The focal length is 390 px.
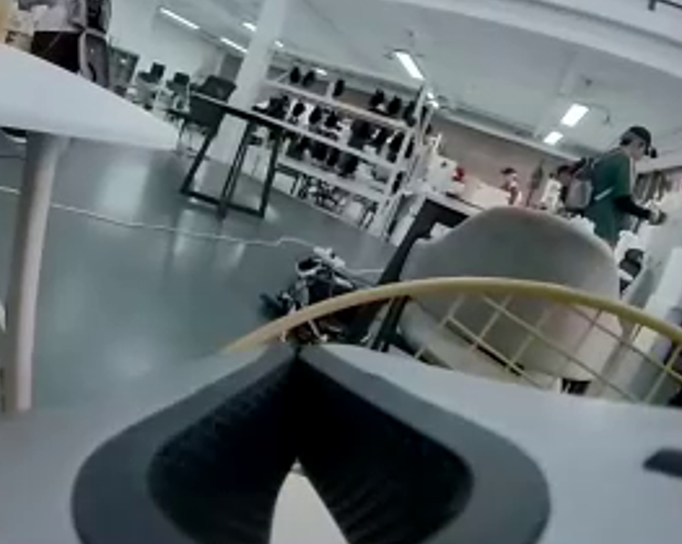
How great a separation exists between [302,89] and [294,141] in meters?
0.683

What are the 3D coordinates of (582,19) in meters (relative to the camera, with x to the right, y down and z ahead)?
(2.468, -2.287, 3.011)

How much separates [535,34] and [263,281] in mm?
3668

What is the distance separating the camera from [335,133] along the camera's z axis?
4.500 m

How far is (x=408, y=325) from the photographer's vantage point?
3.181ft

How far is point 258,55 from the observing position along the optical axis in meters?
4.198

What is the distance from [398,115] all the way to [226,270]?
316.3 cm

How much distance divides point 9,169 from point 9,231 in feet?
2.688

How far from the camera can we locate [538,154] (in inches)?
227.01

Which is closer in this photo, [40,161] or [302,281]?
[40,161]

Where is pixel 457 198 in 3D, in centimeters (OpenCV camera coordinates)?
(40.3, -24.0, 131.4)

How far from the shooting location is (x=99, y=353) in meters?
1.064

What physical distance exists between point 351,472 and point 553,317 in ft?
2.428

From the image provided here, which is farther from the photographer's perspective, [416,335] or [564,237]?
[416,335]

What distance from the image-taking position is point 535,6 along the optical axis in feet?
10.208

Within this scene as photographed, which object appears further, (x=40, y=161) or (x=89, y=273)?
(x=89, y=273)

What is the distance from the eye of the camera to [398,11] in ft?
12.742

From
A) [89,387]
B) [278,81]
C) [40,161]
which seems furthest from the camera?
[278,81]

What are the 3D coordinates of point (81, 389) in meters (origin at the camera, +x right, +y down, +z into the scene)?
(-0.656, 0.344, 0.921)

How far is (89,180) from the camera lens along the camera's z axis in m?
2.242

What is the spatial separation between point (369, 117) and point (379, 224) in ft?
4.050

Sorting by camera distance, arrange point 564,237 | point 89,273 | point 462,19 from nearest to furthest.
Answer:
point 564,237, point 89,273, point 462,19

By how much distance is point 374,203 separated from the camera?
15.074 feet
